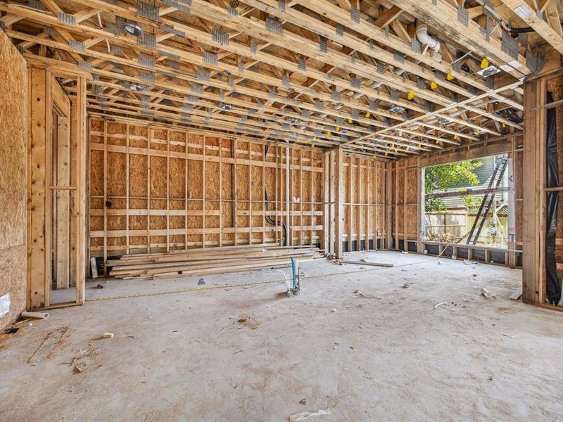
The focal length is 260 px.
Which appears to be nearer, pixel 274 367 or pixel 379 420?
pixel 379 420

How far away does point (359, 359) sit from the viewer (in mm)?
2643

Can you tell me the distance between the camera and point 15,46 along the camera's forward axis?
12.4 ft

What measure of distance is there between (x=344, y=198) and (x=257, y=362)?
8665mm

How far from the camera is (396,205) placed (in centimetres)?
1112

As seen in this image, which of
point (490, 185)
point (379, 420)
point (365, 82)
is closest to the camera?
point (379, 420)

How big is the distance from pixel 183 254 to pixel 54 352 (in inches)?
166

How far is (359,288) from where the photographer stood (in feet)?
17.6

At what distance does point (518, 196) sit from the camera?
24.4 ft

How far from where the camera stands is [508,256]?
7.70 metres

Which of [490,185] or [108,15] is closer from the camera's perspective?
[108,15]

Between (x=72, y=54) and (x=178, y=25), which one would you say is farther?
(x=72, y=54)

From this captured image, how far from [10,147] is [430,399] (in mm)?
5598

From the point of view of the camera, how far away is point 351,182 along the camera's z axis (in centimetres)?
1057

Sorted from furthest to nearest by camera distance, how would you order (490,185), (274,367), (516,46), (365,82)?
1. (490,185)
2. (365,82)
3. (516,46)
4. (274,367)

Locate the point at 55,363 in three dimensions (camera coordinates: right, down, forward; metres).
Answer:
(-2.28, 1.55, 2.65)

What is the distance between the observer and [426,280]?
598 centimetres

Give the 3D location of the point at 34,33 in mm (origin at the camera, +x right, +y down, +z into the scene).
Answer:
(-3641, -2627, 3891)

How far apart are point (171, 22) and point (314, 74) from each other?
2.31m

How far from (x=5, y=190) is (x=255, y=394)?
4.02m

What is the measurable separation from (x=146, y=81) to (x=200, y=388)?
4.89 metres

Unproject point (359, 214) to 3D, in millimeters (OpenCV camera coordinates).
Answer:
(3278, 164, 10720)

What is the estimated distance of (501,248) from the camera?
7.94 m
